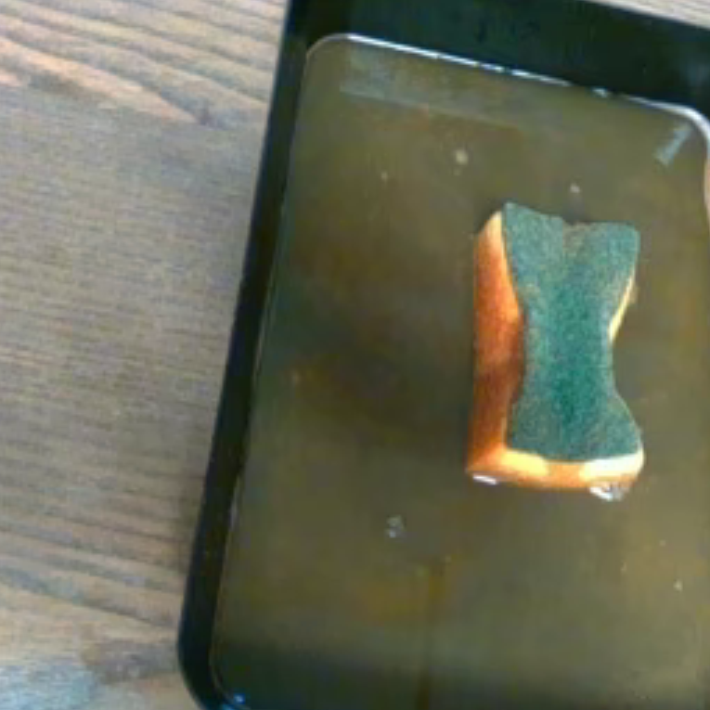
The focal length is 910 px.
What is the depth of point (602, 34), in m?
0.34
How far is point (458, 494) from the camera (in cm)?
30.0
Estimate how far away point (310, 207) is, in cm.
31.9
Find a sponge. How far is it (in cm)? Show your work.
Position in the image: (555, 430)
Opposite edges: (553, 489), (564, 222)
Apparent span = sqrt((564 - 553)^2 + (489 - 222)^2) = 267 px
Physical span: about 9.1 cm
Depth = focal length * physical span / apparent span = 910 * 9.1 / 267 = 31.0 cm
